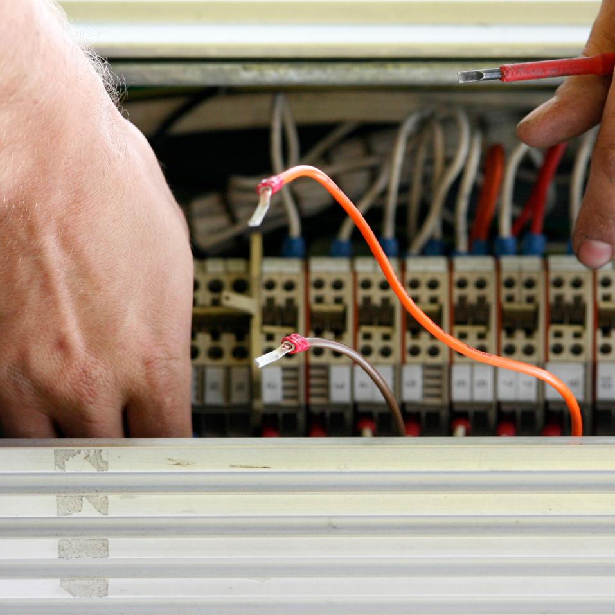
the red-handled screwdriver depth estimate (inches) ... 14
closer: the brown wire at [369, 371] or the terminal block at [475, 335] ... brown wire
